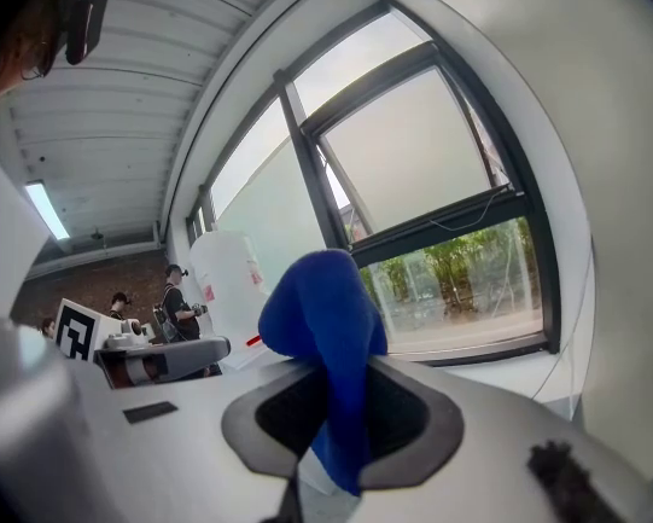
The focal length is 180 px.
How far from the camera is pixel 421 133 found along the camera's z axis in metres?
0.705

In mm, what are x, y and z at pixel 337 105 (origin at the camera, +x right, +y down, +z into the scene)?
(38, -860, 827)

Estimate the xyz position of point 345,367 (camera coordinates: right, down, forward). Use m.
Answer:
(0.009, 0.054, 0.084)

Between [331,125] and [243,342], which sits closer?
[243,342]

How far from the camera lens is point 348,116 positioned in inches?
34.61

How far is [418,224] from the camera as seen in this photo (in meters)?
0.698

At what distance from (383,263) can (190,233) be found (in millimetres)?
2996

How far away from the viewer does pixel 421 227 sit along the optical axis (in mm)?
686

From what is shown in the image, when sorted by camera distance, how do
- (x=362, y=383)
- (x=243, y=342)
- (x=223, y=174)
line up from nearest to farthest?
(x=362, y=383)
(x=243, y=342)
(x=223, y=174)

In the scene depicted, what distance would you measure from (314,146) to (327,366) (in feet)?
3.815

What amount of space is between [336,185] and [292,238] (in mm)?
472

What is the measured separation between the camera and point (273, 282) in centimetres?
150.3

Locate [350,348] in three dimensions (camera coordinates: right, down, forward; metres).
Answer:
(0.012, 0.044, 0.086)

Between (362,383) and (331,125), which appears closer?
(362,383)

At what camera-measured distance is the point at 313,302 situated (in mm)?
99

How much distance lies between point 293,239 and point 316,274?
1.181 meters

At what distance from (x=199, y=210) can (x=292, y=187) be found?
189.5 cm

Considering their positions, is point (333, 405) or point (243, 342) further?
point (243, 342)

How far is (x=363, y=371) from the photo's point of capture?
0.277 feet

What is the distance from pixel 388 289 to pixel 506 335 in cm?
68.5

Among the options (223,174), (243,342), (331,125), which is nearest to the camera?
(243,342)

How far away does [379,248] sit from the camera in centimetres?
83.7

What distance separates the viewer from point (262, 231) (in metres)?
1.462
